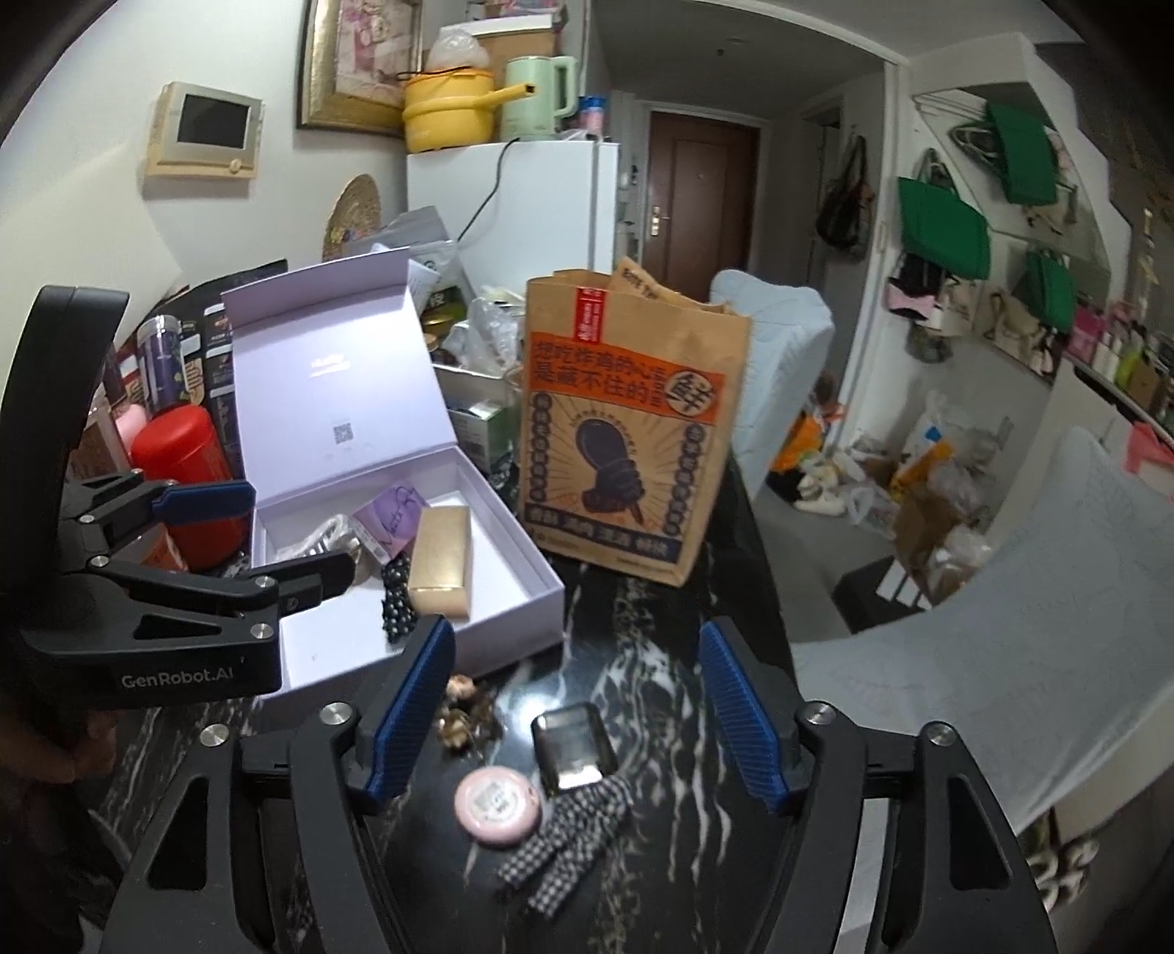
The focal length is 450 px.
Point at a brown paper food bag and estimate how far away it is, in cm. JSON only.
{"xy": [633, 379], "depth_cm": 29.7}
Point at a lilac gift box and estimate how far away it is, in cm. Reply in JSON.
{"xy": [340, 405], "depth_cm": 40.9}
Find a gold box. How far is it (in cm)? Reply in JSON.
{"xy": [442, 551], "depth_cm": 34.8}
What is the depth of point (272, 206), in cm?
54.0
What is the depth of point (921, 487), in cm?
145.4
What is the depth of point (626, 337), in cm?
28.2
